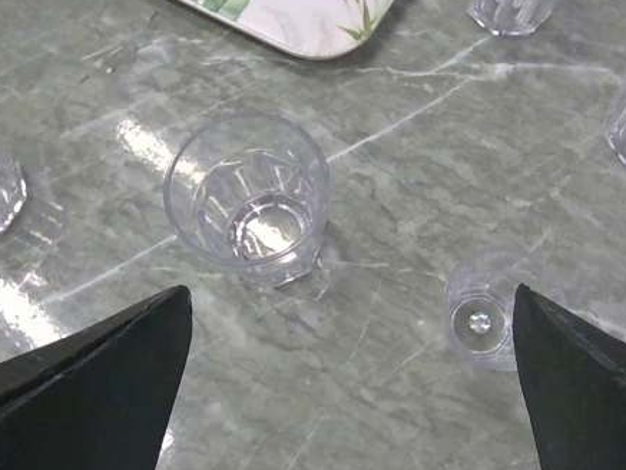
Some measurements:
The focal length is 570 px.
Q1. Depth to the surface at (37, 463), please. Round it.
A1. roughly 9 cm

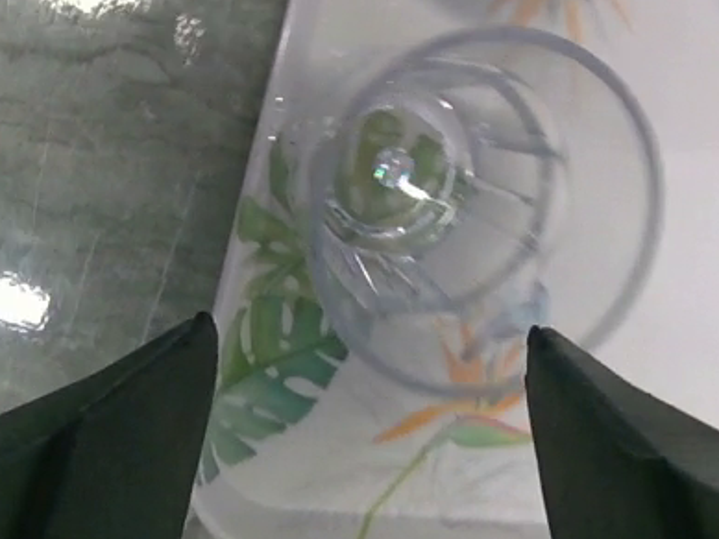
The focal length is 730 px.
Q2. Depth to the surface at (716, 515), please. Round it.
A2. roughly 6 cm

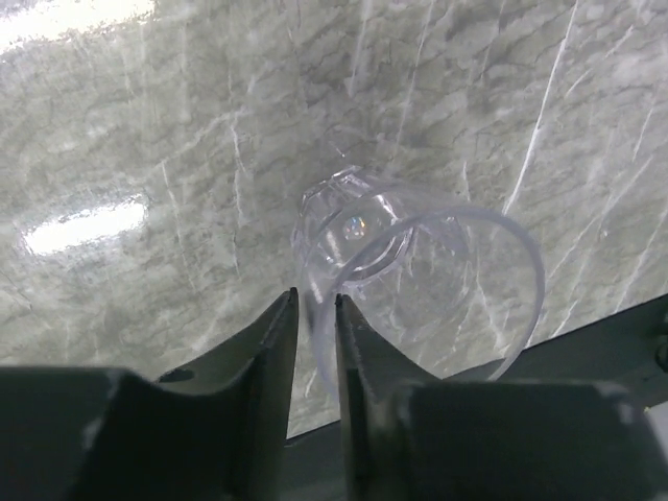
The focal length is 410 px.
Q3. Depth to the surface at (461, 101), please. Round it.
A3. roughly 20 cm

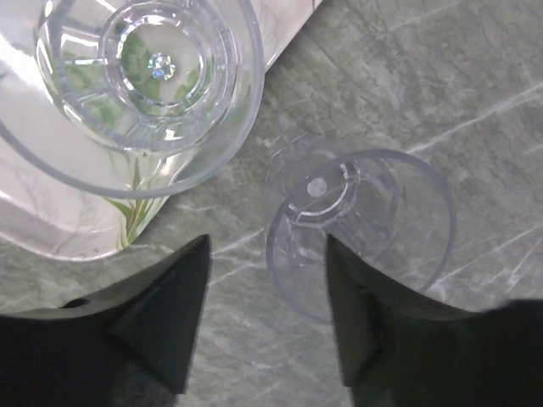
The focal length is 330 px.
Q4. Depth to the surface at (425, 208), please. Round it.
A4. roughly 24 cm

